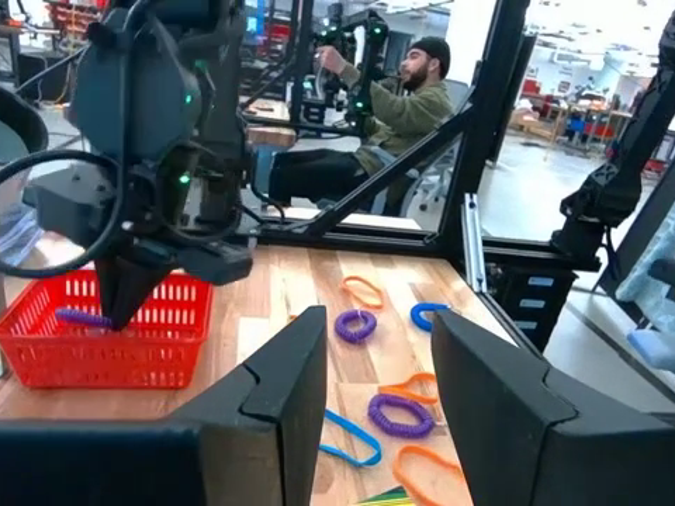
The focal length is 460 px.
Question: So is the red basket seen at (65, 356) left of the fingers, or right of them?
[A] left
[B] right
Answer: [A] left

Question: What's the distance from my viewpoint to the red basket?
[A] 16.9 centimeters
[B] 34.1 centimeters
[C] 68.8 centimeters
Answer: [B] 34.1 centimeters

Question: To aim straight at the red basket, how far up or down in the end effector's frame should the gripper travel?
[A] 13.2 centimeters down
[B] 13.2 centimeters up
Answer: [A] 13.2 centimeters down

